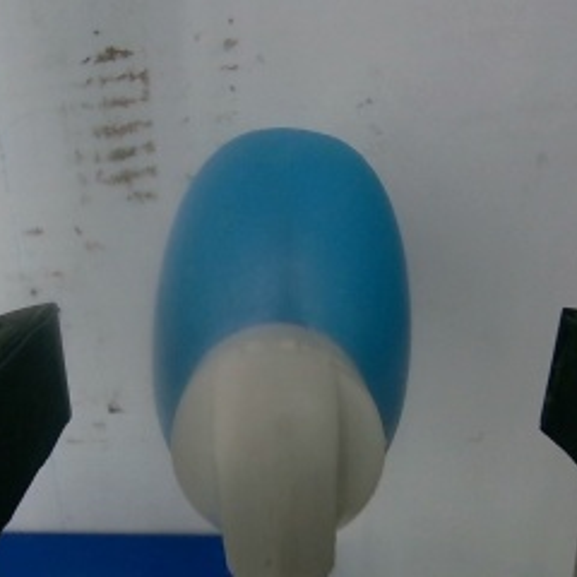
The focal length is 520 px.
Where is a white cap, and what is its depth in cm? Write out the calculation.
Position in the image: (280, 443)
Opposite edges: (220, 345), (333, 538)
Span in pixels = √((333 − 220)² + (538 − 345)²) = 224 px
Actual span ≈ 3.3 cm
Distance from the camera = focal length × actual span ÷ span in pixels = 520 × 3.3 ÷ 224 = 7.7 cm
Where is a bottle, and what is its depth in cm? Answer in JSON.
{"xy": [282, 311], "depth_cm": 8.6}
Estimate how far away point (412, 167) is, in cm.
24.7
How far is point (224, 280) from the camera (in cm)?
9.1
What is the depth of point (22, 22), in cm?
24.2
